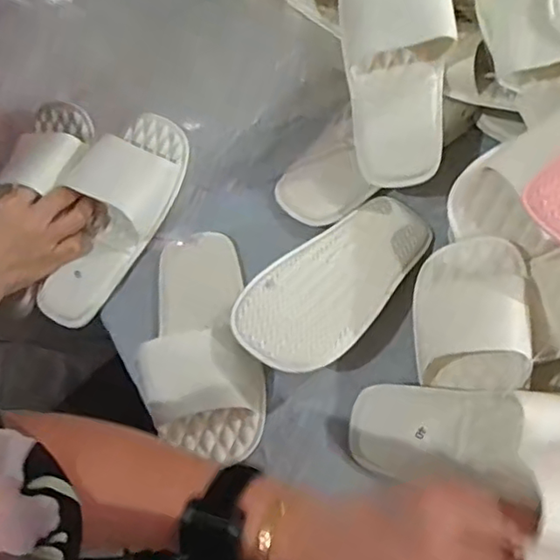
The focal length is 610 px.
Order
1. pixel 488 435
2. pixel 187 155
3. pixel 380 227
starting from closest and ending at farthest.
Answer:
pixel 488 435
pixel 380 227
pixel 187 155

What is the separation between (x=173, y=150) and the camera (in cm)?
65.0

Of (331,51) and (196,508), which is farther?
(331,51)

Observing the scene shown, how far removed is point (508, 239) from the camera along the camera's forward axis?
530 mm

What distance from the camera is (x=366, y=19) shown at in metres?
0.61

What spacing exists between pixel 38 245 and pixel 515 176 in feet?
1.49

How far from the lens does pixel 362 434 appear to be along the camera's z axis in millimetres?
509

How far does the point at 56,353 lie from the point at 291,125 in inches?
16.40

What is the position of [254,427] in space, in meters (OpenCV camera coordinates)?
(-0.022, 0.130, 0.527)

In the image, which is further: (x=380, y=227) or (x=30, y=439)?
(x=380, y=227)

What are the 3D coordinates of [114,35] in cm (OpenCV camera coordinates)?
(-19.3, -28.6, 74.4)

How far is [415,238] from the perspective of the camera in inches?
23.33

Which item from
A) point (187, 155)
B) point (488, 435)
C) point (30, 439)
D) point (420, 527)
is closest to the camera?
point (420, 527)

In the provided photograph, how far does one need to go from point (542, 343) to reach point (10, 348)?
593 millimetres

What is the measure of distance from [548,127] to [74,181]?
1.497 feet

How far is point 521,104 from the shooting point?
0.58m

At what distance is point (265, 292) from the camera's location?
0.53m

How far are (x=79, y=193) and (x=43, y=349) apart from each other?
9.57 inches

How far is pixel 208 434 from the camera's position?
0.53 metres

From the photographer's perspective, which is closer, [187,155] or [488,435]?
[488,435]

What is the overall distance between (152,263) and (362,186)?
9.02 inches

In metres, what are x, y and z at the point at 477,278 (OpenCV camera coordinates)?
(0.167, -0.001, 0.508)

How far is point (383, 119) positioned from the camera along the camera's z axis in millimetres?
605
